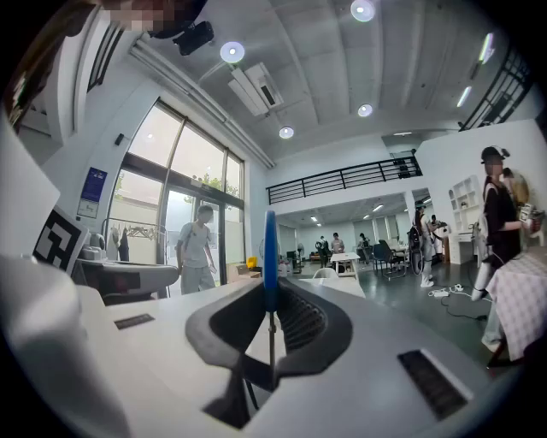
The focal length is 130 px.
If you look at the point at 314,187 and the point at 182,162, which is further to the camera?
the point at 314,187

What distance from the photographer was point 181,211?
7.582 feet

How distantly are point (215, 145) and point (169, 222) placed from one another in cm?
268.2

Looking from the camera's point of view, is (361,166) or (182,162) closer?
(182,162)

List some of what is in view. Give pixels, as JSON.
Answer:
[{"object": "scissors", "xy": [268, 249]}]

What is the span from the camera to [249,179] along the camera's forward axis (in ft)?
14.429

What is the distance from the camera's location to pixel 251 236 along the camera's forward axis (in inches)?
154.74

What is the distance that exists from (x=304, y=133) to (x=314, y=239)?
515.5 centimetres

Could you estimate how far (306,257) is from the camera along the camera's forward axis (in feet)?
22.054

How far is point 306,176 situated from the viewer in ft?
15.223

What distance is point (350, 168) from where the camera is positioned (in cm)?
386.2

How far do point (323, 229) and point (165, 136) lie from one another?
7171mm

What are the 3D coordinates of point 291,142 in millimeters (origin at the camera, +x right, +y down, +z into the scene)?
(746, -3225, 5123)

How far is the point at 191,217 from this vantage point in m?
2.509

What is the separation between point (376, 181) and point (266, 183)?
164.42 inches

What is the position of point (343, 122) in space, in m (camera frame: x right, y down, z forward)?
(2.740, -3.752, 4.112)

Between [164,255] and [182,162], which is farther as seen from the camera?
[182,162]

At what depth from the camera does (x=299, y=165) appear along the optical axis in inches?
191.87
